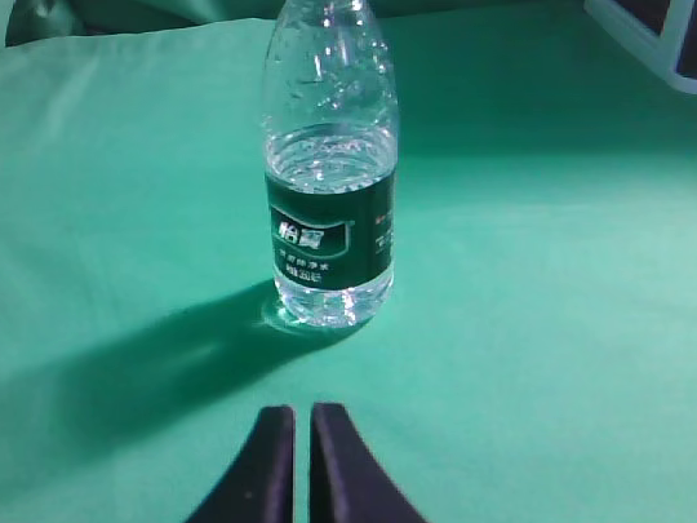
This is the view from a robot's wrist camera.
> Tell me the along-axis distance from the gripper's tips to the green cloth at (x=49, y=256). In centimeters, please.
26.9 centimeters
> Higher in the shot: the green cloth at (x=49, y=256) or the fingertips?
the green cloth at (x=49, y=256)
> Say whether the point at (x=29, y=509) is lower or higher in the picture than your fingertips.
lower
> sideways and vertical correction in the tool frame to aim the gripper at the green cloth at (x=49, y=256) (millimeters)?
153 millimeters to the left, 50 millimeters down
